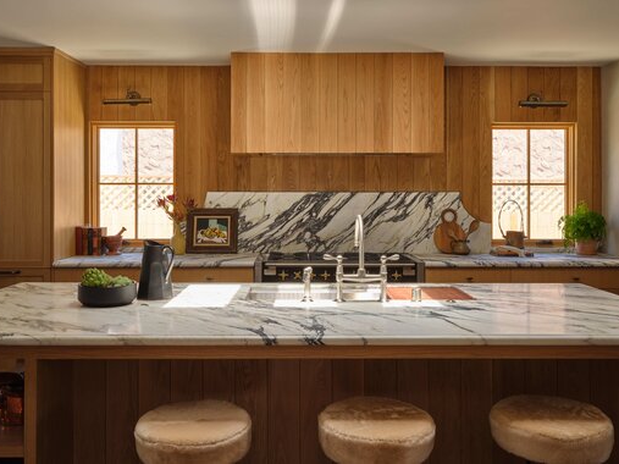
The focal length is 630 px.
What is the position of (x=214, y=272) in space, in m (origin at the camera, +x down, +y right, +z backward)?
(0.28, -0.66, -4.35)

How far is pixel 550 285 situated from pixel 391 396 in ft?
4.14

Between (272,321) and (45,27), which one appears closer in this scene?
(272,321)

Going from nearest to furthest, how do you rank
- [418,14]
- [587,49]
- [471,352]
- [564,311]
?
[471,352] → [564,311] → [418,14] → [587,49]

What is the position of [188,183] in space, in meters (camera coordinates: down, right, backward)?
(-0.39, -0.98, -5.11)

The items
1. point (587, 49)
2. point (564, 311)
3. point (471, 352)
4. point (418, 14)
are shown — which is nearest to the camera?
point (471, 352)

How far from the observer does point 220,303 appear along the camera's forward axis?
2573mm

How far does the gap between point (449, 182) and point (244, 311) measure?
3107 millimetres

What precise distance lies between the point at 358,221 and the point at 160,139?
9.06 ft

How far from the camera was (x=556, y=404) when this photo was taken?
6.89 ft

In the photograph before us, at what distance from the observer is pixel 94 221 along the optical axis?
5.15 meters

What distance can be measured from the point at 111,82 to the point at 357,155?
81.2 inches

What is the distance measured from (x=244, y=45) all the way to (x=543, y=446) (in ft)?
11.3

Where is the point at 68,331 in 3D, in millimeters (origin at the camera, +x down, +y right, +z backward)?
(324, -784, -2048)

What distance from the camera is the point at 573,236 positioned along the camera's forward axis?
485 cm

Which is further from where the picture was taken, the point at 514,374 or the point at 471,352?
the point at 514,374

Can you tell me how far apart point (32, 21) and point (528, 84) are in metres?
3.68

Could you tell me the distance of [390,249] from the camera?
5058 millimetres

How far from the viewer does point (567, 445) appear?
6.07ft

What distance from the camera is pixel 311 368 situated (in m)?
2.38

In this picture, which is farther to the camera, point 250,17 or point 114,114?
point 114,114

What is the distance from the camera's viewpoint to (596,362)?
7.78 ft

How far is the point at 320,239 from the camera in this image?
507 cm
